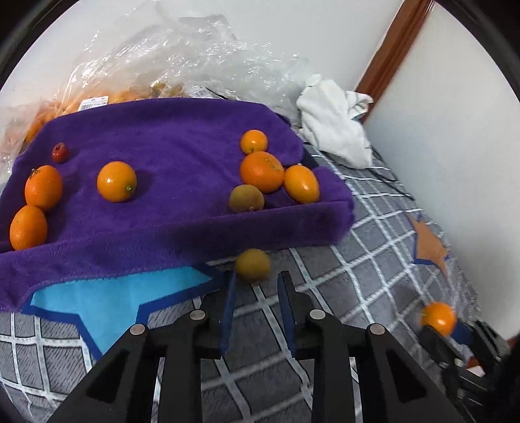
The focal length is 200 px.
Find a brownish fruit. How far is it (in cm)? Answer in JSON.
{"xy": [246, 198], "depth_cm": 15.0}
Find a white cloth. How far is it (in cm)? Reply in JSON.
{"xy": [334, 124], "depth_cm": 26.4}
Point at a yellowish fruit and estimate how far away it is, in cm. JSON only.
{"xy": [252, 264], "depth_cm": 12.3}
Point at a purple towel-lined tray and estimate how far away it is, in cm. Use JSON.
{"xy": [181, 228], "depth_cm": 10.5}
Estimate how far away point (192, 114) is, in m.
0.23
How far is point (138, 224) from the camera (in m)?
0.13
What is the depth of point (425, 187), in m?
0.38
